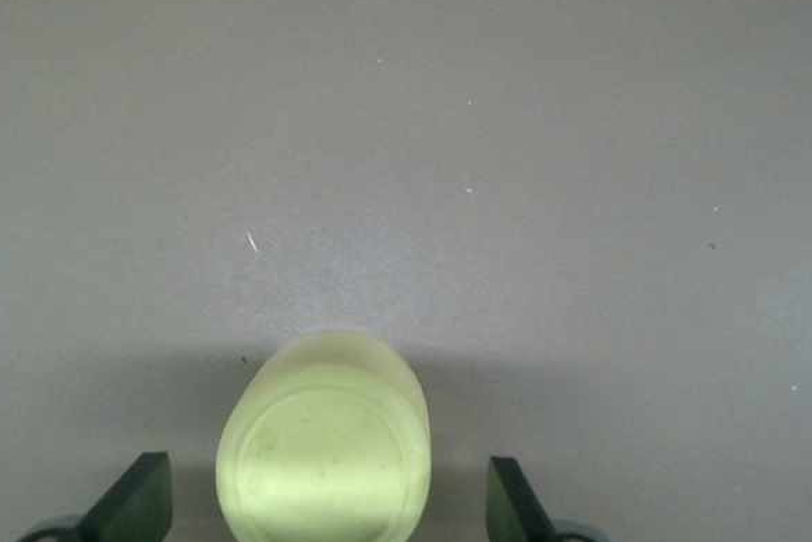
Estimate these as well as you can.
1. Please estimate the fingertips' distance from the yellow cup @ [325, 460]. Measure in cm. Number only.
3.5
